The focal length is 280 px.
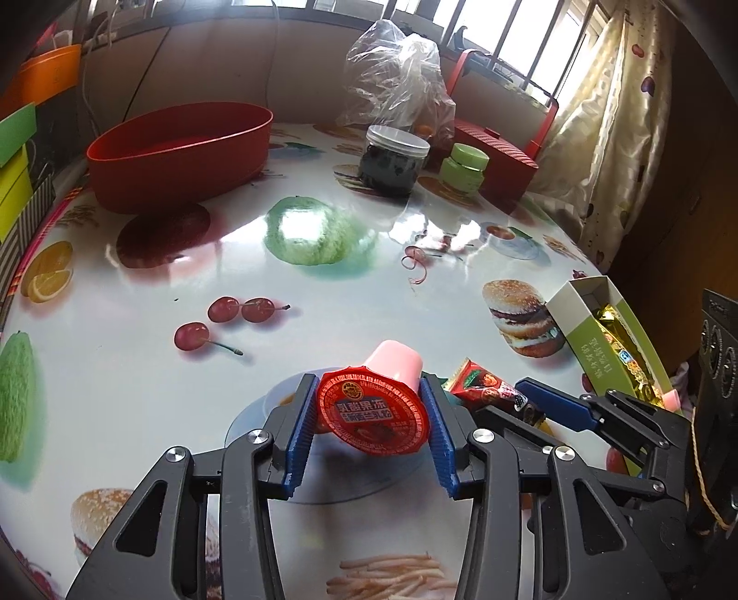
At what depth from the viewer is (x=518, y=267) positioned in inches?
10.51

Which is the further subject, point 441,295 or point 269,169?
point 269,169

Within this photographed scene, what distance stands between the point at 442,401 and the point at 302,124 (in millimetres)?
474

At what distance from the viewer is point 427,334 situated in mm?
177

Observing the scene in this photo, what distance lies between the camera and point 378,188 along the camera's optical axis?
286 millimetres

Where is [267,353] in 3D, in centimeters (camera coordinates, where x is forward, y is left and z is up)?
(14.0, 5.1, -2.3)

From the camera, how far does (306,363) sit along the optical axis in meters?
0.143

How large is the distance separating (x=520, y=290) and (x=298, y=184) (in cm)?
23.6

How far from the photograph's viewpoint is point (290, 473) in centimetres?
6.8

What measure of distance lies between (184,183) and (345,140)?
278 millimetres

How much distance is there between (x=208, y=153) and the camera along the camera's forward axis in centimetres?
17.4

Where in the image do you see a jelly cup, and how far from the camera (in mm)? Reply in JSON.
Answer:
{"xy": [376, 406], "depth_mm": 99}

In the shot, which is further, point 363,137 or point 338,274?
point 363,137

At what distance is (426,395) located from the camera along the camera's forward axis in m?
0.105

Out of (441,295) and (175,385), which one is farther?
(441,295)

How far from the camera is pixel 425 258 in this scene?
0.743 ft

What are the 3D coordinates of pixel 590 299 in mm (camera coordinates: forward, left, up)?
(277, -284, 13)

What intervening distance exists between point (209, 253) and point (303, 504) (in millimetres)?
163
